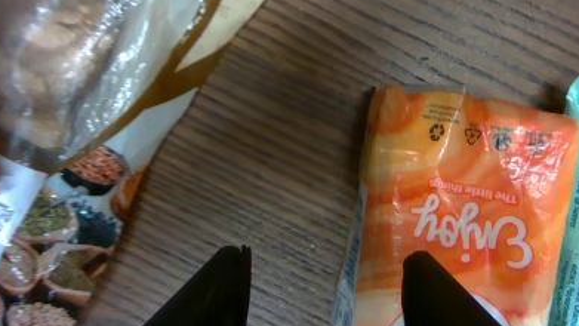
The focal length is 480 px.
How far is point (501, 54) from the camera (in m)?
0.146
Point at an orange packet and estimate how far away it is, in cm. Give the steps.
Position in the image: (470, 162)
Edges: (354, 219), (558, 256)
Size in pixels = sqrt((558 - 354)^2 + (256 - 219)^2) = 207 px
True size: about 5.2 cm
Distance from the camera = focal length * true size / size in pixels = 480 * 5.2 / 207 = 12.1 cm
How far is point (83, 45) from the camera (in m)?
0.125
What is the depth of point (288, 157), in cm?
14.8
